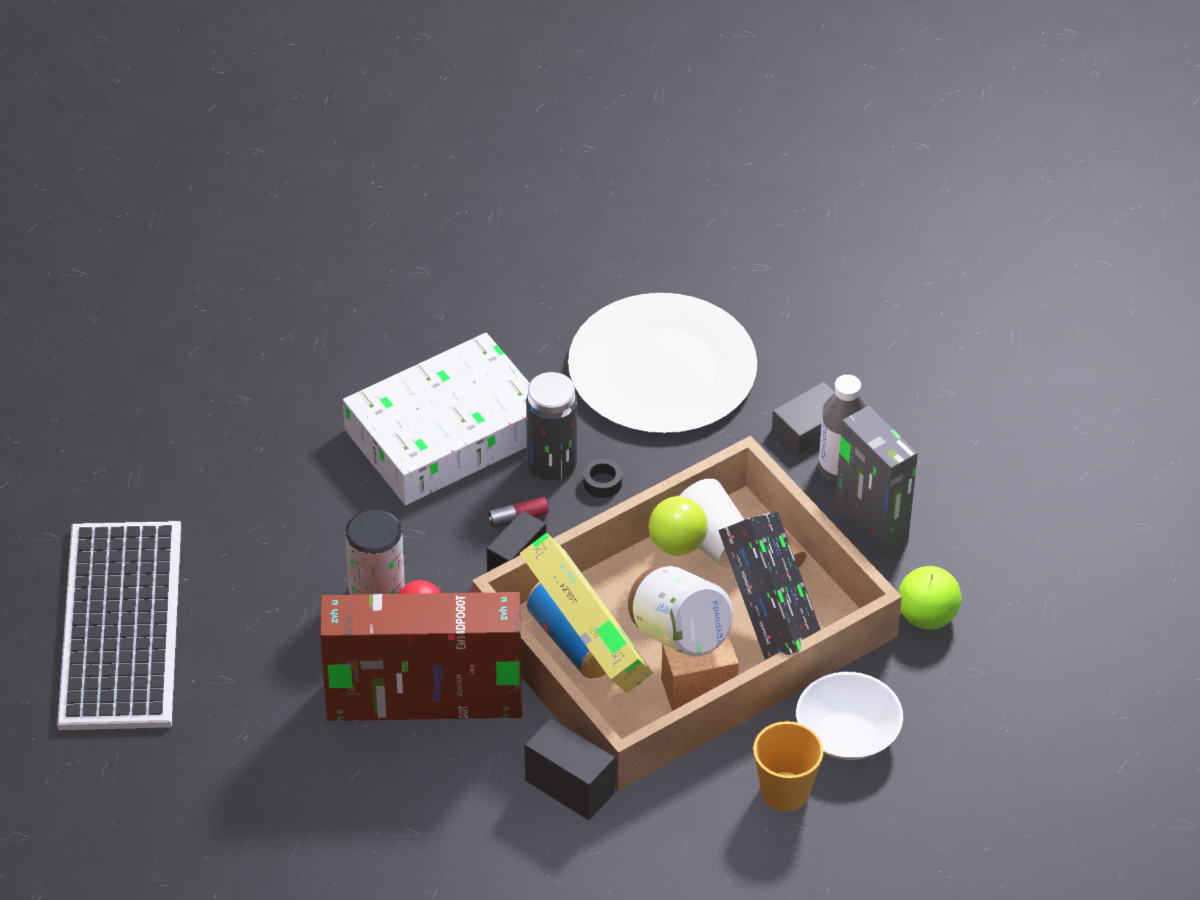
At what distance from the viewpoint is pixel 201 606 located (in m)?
4.44

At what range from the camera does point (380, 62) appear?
199.16 inches

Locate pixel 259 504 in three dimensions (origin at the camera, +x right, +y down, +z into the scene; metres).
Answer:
(-0.412, 0.066, 4.545)

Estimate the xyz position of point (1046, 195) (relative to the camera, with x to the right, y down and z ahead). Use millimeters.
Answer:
(583, -332, 4901)

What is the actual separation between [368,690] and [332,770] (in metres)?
0.10

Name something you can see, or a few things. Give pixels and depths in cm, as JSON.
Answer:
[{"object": "box", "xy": [696, 672], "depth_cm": 429.4}, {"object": "can", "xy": [374, 553], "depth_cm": 434.4}]

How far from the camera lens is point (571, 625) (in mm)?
4345

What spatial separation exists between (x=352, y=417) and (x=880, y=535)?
66.0cm

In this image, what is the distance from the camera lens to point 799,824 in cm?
424.0

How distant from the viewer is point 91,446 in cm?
460.5

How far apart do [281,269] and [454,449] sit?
0.43 metres

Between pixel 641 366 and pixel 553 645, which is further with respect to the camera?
pixel 641 366

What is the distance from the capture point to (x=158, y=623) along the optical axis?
4404mm

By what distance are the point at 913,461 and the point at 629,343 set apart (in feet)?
1.59

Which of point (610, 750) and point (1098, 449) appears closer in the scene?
point (610, 750)

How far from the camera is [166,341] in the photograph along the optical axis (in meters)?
4.72

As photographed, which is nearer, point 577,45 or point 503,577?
point 503,577

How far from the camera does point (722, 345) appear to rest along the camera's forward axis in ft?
15.45
